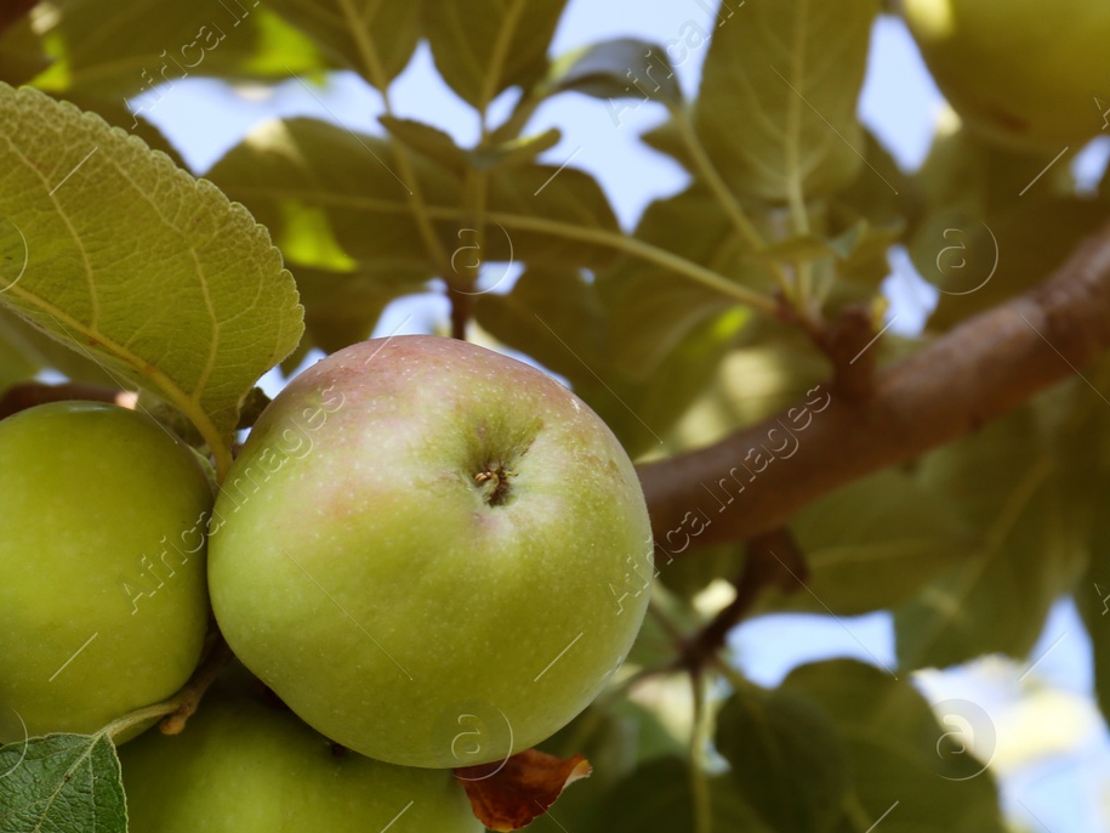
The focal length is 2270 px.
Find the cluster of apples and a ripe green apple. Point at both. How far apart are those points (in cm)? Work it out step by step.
Cluster of apples: at (333, 621), depth: about 35.3 cm
Ripe green apple: at (432, 553), depth: about 35.2 cm
Difference in the image plane: about 1.9 cm
Depth difference = 35.3 - 35.2 = 0.1 cm
Distance = sqrt(difference in the image plane^2 + depth difference^2) = sqrt(1.9^2 + 0.1^2) = 1.9 cm
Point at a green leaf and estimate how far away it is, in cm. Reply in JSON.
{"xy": [60, 225], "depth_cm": 35.7}
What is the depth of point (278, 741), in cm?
38.4
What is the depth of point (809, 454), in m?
0.535
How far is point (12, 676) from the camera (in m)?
0.373
